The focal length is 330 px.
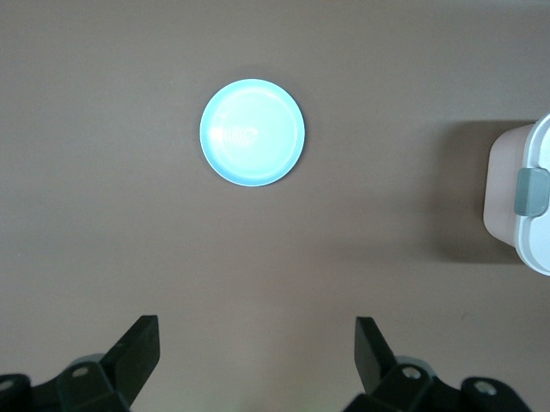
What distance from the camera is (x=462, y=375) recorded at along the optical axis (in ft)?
2.132

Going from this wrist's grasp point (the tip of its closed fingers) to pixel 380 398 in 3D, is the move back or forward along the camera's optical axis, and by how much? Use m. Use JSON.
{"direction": "back", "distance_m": 0.076}

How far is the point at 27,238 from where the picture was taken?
0.648 meters

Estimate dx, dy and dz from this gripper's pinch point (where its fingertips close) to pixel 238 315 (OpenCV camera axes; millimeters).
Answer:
(-67, 145, 488)

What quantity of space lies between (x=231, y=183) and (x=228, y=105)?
0.139 m

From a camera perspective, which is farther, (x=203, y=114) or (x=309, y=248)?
(x=309, y=248)

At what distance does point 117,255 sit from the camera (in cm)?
64.5

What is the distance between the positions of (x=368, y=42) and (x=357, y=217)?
0.306 meters

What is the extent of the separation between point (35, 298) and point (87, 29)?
0.527m

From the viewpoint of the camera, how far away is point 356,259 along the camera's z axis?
62.6cm

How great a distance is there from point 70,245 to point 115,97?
0.300m

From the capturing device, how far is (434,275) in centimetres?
62.4

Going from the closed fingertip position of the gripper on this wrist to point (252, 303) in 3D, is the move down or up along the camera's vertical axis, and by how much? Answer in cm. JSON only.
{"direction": "down", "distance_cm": 12.0}

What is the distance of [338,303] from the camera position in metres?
0.640

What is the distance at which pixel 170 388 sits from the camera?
683 millimetres

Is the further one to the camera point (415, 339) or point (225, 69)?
point (415, 339)

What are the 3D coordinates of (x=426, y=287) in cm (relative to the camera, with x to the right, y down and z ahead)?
(28.2, 14.8, 62.8)

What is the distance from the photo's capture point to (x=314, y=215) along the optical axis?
0.617 m

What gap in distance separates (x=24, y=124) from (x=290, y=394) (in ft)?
2.405

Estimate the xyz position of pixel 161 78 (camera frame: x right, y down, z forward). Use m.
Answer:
(-0.207, -0.235, 0.592)

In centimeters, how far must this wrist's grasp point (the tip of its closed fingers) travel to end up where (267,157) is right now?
46.2

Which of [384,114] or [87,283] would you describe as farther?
[87,283]

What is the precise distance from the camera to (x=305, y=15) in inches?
22.31

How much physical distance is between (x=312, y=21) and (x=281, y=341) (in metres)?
0.593

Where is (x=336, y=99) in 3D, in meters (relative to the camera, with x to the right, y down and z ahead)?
(0.103, -0.195, 0.585)
